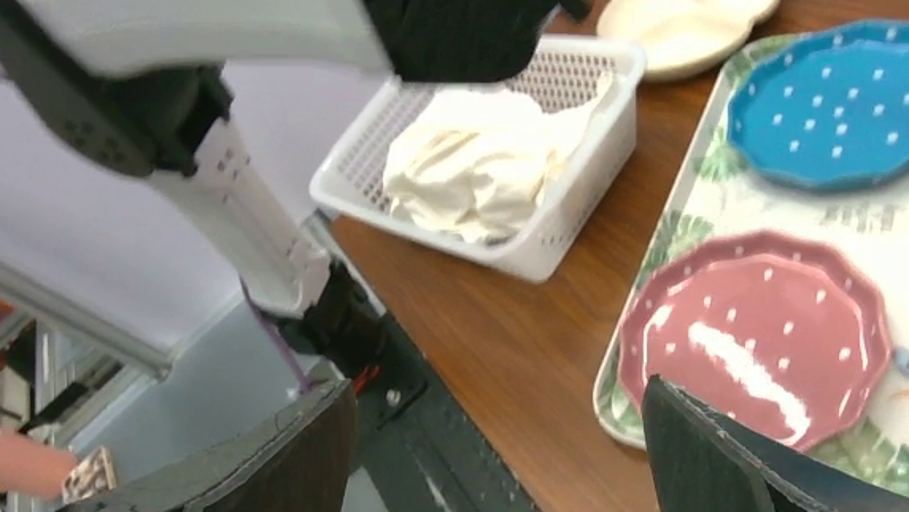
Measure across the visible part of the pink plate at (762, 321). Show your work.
Physical size ≈ 19.1 cm
Edges: (637, 298), (885, 368)
Size in pixels = √((885 - 637)² + (368 - 298)²) = 258 px
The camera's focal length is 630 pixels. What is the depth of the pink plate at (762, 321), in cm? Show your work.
Distance from the camera = focal length · physical size / size in pixels = 630 · 19.1 / 258 = 46.6 cm
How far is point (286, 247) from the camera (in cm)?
50.6
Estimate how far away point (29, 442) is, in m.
0.80
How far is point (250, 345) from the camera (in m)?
0.79
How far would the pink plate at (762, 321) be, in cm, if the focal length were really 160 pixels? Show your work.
Distance from the camera = focal length · physical size / size in pixels = 160 · 19.1 / 258 = 11.8 cm
